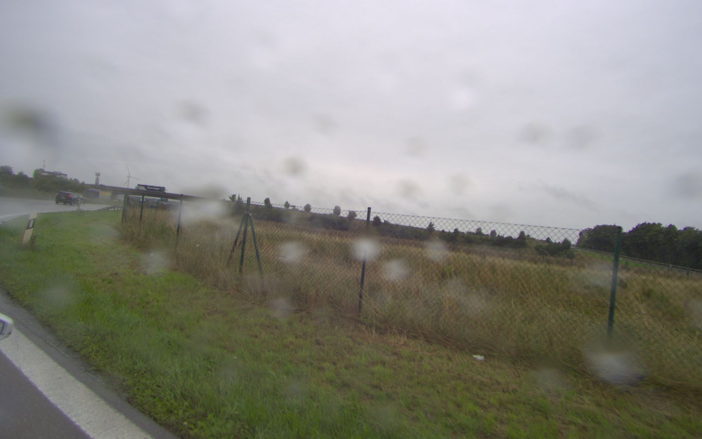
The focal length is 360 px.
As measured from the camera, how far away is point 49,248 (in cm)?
906

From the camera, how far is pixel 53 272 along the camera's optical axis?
6.61m

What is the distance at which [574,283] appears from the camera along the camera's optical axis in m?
28.8

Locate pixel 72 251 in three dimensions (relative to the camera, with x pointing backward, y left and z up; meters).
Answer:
(-9.51, 7.39, -0.55)

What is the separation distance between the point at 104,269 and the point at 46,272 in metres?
1.31

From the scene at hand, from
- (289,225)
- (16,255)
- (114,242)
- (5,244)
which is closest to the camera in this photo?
(16,255)

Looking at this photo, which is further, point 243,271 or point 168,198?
point 168,198

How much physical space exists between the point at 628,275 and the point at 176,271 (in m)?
36.9

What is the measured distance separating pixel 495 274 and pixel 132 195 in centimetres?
2586

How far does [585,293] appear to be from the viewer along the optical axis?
27.9 meters

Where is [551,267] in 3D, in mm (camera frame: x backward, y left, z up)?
(-31306, -17304, -3223)

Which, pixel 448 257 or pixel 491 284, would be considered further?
pixel 448 257

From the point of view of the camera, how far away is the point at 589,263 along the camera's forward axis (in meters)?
37.4

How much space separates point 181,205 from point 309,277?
166 inches

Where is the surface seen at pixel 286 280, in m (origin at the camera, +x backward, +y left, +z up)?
(-6.27, 1.16, -0.86)

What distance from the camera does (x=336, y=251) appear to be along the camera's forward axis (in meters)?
31.1

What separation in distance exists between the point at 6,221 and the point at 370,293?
16.2 m

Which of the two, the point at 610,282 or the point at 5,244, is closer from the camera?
the point at 5,244

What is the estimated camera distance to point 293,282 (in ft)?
20.1

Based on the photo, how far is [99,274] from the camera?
7.36m

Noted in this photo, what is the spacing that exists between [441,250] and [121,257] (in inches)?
1245

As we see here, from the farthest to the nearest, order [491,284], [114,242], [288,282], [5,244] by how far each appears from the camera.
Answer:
[491,284] → [114,242] → [5,244] → [288,282]

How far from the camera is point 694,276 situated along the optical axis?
3986 cm
